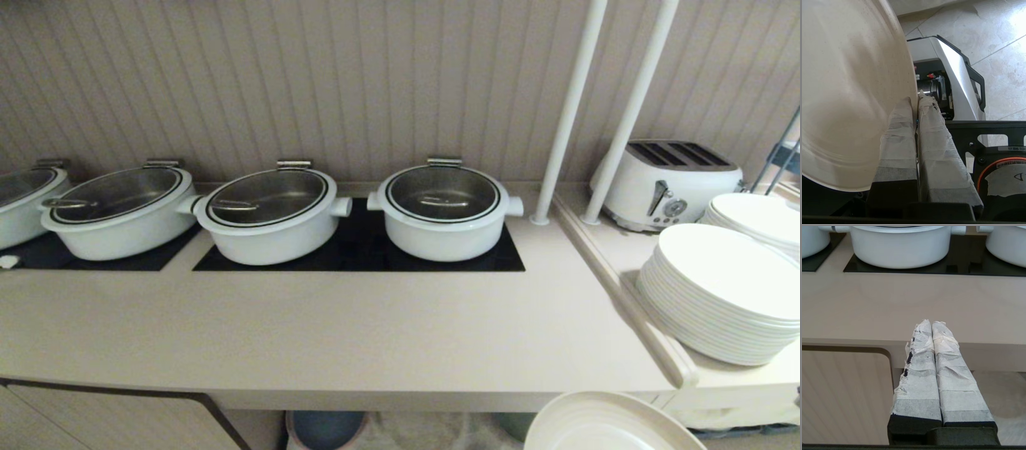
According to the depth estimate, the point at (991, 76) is 104.8 cm from the camera.
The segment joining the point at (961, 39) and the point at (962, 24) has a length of 6.7 cm.
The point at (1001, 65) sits 101.6 cm from the camera.
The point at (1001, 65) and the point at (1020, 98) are 19.6 cm apart.
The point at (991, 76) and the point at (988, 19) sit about 27.2 cm from each other.
